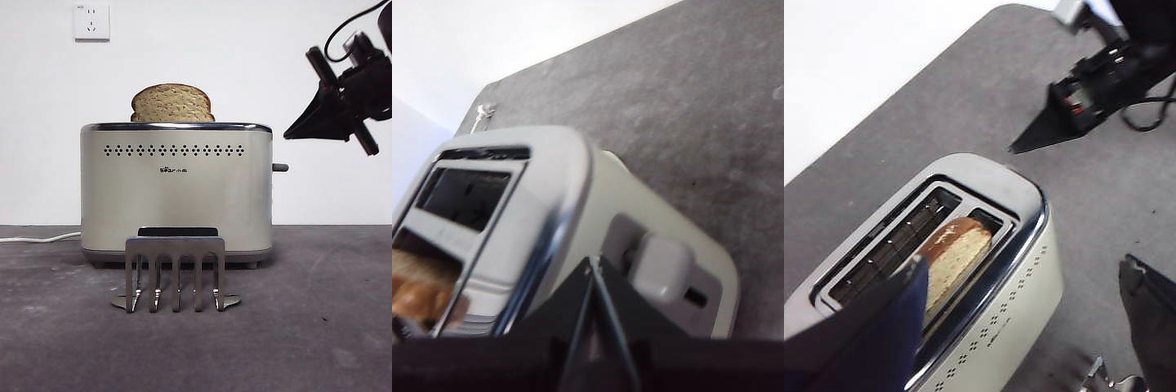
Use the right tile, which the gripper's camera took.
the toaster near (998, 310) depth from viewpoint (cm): 41.1
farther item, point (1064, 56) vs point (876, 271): point (1064, 56)
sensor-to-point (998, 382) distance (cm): 48.0
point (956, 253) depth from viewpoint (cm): 40.7
